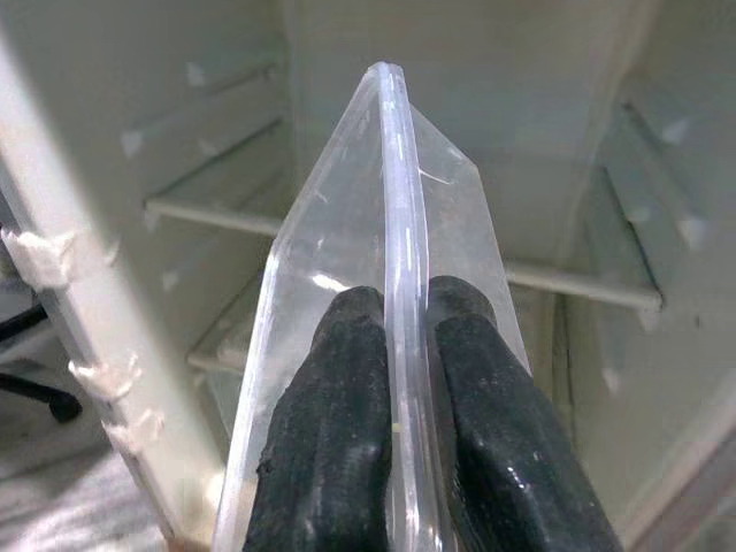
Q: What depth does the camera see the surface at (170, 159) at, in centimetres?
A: From the viewpoint of this photo, the surface at (170, 159) is 36.8 centimetres away.
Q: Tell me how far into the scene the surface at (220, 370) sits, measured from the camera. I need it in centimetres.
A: The surface at (220, 370) lies at roughly 45.5 centimetres from the camera.
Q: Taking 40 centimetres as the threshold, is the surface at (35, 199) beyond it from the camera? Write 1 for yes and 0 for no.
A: 0
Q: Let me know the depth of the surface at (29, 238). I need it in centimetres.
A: Measured from the camera, the surface at (29, 238) is 28.5 centimetres away.
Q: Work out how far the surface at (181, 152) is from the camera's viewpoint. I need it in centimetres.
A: In this image, the depth of the surface at (181, 152) is roughly 37.7 centimetres.
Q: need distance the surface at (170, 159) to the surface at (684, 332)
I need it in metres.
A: The 3D distance between the surface at (170, 159) and the surface at (684, 332) comes to 0.377 metres.
